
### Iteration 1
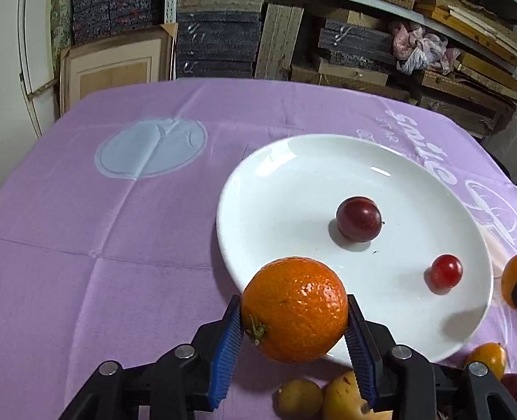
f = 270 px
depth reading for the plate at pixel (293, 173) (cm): 27.2
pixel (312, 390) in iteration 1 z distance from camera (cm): 12.1

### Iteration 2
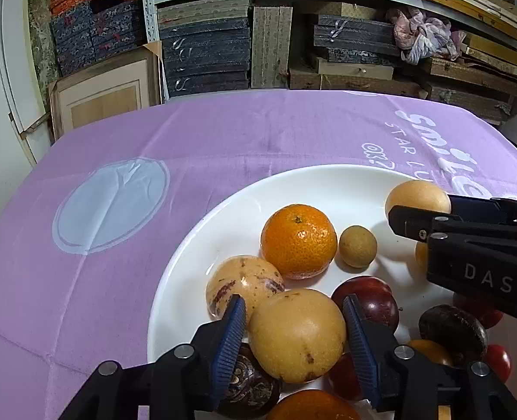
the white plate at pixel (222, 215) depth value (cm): 18.2
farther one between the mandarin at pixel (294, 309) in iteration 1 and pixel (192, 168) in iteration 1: pixel (192, 168) in iteration 1
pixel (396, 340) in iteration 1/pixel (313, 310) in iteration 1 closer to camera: pixel (313, 310) in iteration 1
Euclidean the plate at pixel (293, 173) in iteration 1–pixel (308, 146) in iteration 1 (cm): 3.9
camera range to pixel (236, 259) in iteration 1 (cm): 17.6
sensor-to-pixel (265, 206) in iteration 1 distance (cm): 23.9
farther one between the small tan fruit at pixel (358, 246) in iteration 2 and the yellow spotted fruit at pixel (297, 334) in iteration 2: small tan fruit
